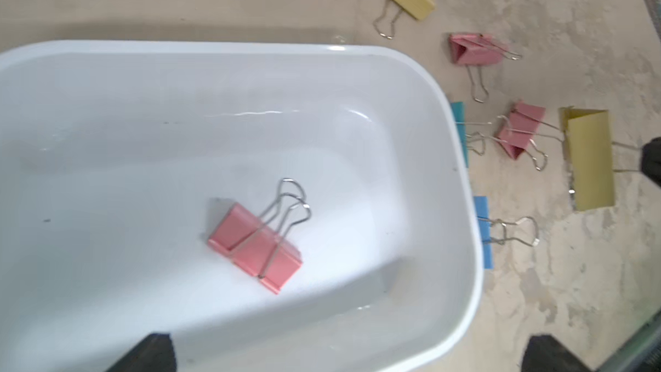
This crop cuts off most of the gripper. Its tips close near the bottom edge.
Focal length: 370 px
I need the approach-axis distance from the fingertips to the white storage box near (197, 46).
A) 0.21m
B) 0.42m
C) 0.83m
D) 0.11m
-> D
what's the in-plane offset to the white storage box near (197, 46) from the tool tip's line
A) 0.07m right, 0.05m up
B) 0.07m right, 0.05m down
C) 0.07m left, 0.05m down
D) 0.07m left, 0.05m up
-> D
